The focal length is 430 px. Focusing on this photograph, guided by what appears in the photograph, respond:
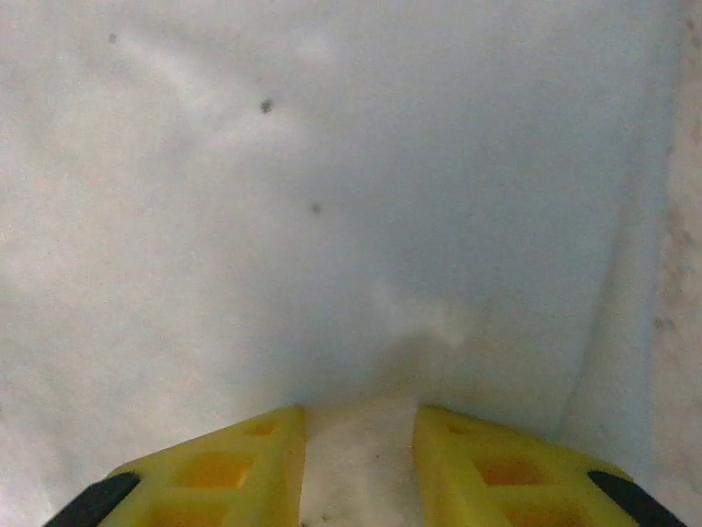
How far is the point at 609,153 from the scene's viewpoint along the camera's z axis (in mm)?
77

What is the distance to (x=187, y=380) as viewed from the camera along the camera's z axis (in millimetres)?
117

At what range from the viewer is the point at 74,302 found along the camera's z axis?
0.13 metres

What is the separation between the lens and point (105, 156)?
114mm

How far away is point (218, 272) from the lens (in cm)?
10.8

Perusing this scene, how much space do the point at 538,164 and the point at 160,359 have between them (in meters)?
0.11

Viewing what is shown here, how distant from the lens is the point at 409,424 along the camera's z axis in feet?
0.30

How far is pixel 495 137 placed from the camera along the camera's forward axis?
83mm

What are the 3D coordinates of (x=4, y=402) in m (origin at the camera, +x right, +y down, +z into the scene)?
(-0.118, 0.046, 0.144)

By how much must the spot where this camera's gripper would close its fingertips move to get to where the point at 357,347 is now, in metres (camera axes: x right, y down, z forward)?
(0.000, -0.016, 0.006)

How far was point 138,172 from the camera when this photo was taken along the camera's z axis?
0.367ft

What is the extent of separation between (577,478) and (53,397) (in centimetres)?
14.9

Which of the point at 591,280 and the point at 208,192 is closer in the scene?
the point at 591,280

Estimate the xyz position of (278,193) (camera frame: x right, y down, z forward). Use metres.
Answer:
(-0.017, -0.017, 0.100)

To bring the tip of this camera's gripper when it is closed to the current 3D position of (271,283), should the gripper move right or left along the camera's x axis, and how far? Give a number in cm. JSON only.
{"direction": "left", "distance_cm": 2.1}

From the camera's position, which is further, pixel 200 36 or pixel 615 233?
pixel 200 36

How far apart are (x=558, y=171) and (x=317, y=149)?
0.05 m

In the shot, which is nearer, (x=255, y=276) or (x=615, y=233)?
(x=615, y=233)

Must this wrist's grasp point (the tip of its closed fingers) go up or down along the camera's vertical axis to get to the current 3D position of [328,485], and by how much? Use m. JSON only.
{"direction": "down", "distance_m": 0.018}

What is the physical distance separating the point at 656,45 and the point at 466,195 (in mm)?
40

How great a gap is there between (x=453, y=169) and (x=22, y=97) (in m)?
0.12

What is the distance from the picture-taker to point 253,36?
0.10 meters

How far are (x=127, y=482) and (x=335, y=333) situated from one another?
0.165 feet

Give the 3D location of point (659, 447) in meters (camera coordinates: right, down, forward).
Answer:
(0.059, 0.035, 0.082)

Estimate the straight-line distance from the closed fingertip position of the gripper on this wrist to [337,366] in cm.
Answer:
1.5
